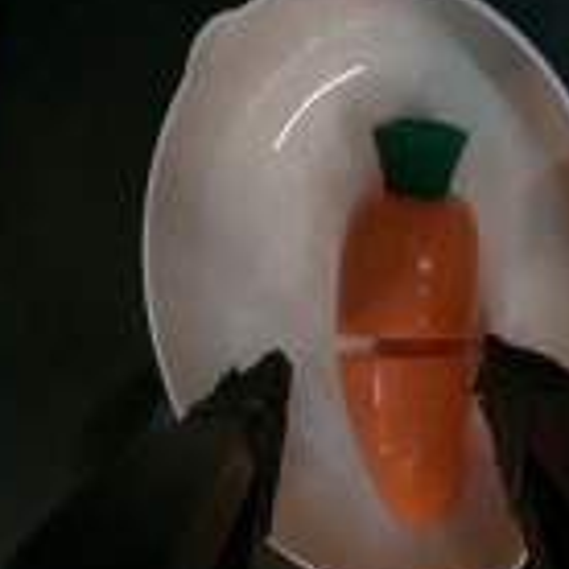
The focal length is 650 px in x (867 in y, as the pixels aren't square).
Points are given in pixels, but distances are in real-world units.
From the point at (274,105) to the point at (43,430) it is 13.6 cm.
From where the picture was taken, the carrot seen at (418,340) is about 14.9 cm away.
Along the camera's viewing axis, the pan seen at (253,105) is 17.6 cm out.
